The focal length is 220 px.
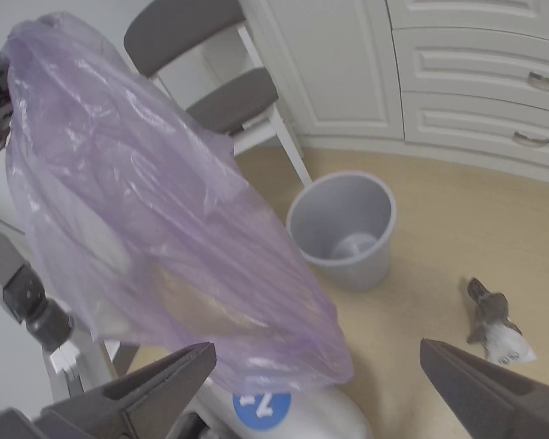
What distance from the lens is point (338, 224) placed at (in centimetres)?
59.6

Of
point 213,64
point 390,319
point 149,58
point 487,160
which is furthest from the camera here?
point 213,64

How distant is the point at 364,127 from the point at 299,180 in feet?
1.071

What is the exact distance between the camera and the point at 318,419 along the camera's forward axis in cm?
23.1

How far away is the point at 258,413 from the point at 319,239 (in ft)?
1.390

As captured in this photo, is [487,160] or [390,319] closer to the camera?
[390,319]

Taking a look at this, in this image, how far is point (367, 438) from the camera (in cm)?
20.7

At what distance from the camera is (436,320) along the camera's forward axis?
403 mm

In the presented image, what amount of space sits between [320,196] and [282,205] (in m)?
0.347

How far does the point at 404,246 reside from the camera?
1.794 ft

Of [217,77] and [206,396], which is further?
[217,77]

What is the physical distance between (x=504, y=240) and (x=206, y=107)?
0.916m

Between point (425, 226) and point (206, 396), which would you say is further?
point (425, 226)

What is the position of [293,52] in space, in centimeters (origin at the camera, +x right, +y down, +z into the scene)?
(4.3, -54.1, 63.3)

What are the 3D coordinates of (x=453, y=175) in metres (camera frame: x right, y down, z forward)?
(0.580, -0.157, 0.585)

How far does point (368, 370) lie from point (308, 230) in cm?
36.8

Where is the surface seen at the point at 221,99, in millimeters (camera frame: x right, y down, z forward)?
(-156, -336, 592)

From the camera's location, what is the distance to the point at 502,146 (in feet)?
1.432

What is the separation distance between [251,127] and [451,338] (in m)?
0.664

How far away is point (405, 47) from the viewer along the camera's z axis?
43.0 cm

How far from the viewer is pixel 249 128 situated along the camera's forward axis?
0.491 m

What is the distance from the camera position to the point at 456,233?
19.15 inches

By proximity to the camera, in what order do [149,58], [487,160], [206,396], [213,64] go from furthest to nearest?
[213,64] → [149,58] → [487,160] → [206,396]
